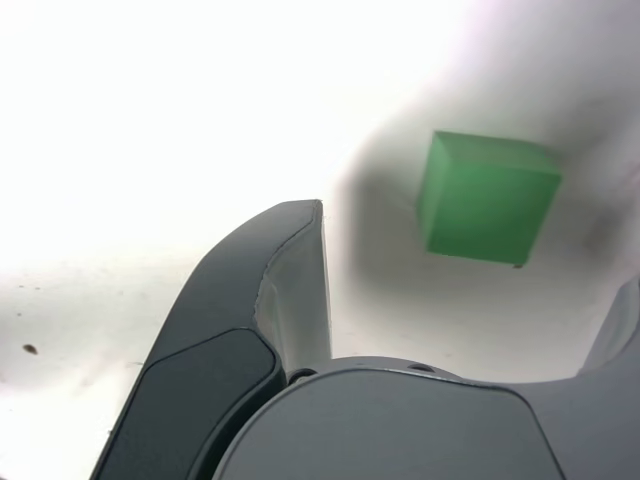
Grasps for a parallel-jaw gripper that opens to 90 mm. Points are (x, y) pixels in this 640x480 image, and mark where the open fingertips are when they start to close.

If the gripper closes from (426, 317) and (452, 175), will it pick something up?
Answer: No

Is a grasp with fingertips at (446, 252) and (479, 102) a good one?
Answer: Yes

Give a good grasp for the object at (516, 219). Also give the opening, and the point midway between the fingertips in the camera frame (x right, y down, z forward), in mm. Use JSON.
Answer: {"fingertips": [[452, 84], [478, 267]], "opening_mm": 87, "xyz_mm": [65, -24, 169]}

